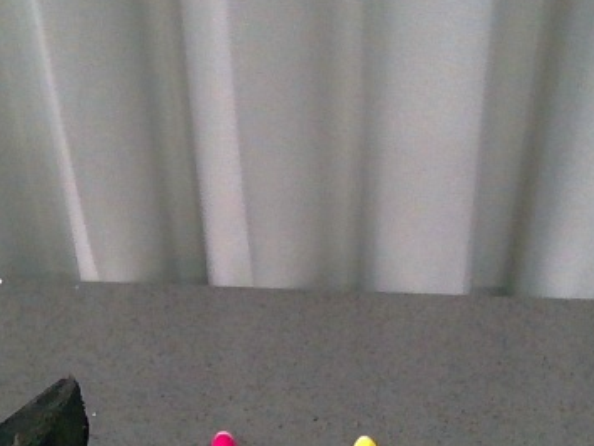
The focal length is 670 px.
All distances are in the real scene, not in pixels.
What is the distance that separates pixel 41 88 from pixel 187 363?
264 millimetres

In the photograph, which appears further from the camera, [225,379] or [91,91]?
[91,91]

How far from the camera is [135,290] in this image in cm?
65.5

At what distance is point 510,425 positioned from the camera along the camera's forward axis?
0.485 metres

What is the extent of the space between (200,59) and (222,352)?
0.247 metres

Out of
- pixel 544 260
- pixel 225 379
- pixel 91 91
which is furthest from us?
pixel 544 260

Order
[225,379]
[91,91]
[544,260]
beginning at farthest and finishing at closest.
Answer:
[544,260]
[91,91]
[225,379]

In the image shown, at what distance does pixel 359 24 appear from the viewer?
56.1 centimetres

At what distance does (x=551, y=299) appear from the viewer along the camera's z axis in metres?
0.633

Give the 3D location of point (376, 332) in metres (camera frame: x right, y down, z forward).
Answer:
(0.070, 0.098, 0.588)

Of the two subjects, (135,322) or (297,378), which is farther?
(135,322)

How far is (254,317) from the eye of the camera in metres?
0.612

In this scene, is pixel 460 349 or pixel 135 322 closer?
pixel 460 349

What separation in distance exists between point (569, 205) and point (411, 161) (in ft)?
0.490

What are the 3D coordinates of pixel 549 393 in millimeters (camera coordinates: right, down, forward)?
(198, 134, 517)

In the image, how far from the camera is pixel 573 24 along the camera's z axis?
0.546 meters

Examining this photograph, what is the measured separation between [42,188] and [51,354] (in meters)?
0.186

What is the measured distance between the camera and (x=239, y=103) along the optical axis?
560 millimetres

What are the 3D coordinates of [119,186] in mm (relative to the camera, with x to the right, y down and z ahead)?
(-166, -33, 629)

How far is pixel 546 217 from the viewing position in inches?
24.71

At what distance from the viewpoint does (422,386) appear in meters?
0.523

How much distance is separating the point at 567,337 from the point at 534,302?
2.29 inches

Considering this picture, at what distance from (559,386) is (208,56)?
0.388 metres
